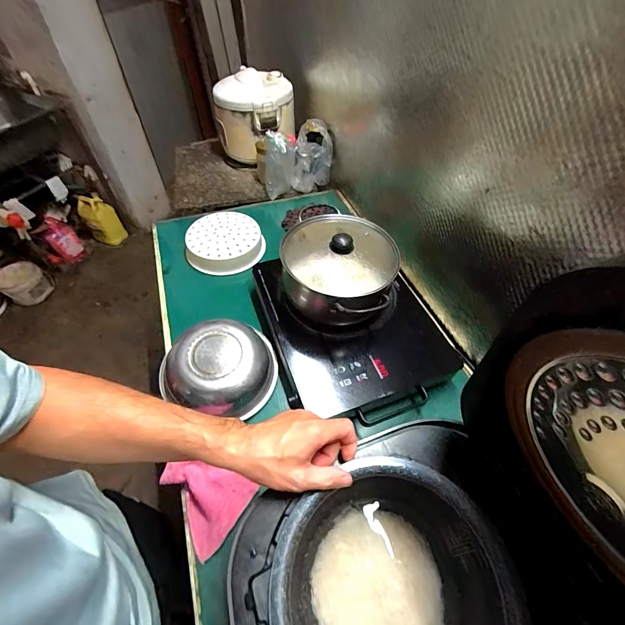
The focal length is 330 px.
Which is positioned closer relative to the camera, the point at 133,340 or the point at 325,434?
the point at 325,434

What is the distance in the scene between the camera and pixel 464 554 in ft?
1.266

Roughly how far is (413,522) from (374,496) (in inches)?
2.16

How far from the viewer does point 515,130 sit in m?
0.475

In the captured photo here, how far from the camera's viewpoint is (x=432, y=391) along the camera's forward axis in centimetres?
62.7

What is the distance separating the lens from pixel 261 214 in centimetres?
110.9

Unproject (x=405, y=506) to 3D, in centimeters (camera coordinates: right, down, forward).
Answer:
(12.0, 25.2, 42.3)

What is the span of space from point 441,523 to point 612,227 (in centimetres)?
42.7

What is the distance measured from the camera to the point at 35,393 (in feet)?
1.026

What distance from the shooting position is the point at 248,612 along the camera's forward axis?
30.6 centimetres

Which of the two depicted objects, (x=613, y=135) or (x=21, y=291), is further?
(x=21, y=291)

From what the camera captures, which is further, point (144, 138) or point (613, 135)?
point (144, 138)

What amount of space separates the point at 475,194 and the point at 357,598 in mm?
621

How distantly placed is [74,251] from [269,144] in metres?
1.737

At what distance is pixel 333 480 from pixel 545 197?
1.550 feet

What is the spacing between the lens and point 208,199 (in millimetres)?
1132

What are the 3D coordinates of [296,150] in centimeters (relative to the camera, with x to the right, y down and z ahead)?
(-5.0, -50.3, 101.2)

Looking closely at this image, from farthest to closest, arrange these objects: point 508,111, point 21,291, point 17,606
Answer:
point 21,291
point 508,111
point 17,606

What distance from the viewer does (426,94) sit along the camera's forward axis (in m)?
0.629

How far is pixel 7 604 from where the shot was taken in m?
0.202

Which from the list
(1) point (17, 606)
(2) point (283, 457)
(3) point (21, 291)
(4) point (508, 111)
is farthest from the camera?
(3) point (21, 291)

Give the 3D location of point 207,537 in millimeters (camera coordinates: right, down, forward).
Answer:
(-156, 335, 488)

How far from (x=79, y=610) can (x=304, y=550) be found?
9.03 inches
